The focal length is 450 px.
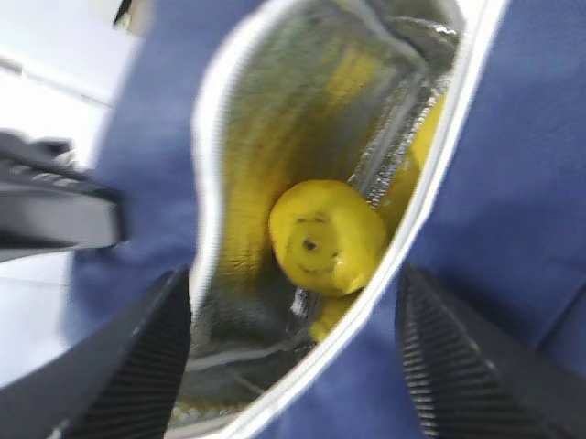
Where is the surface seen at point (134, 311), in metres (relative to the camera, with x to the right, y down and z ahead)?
(-0.033, 0.022, 0.093)

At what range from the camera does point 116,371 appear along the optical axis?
0.244ft

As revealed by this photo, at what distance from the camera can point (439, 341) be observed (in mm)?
90

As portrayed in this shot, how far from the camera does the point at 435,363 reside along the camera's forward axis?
9.3 cm

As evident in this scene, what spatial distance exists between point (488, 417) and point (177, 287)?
70 millimetres

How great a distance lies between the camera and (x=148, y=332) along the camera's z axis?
9.0 centimetres

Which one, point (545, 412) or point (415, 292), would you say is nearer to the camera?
point (545, 412)

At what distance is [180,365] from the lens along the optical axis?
0.11 metres

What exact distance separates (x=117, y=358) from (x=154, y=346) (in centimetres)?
1.6

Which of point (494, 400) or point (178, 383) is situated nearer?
point (494, 400)

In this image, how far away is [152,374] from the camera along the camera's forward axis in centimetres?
9.3

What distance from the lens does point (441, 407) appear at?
90 millimetres

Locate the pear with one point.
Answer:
(325,238)

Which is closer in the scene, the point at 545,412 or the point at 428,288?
the point at 545,412

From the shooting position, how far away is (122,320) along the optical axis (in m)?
0.09

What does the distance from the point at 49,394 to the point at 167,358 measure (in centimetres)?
3.6

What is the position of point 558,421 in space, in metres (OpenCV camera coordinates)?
(0.034, 0.028, 0.058)
